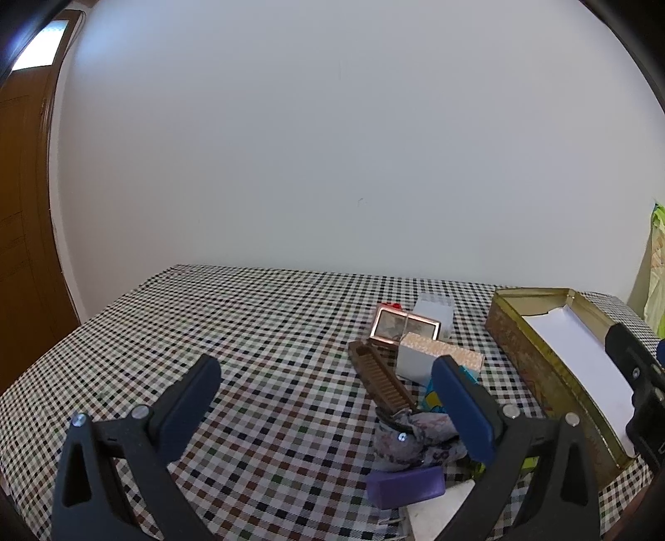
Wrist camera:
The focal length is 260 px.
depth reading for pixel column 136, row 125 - 20.2 in.
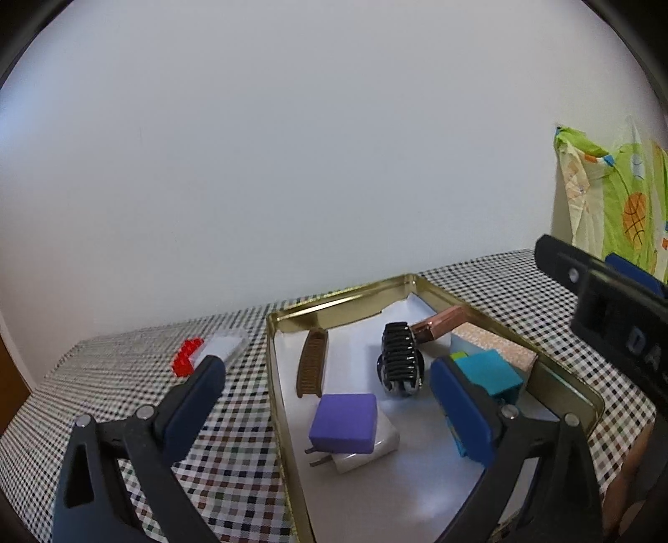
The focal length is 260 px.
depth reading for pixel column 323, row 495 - 4.7 in.
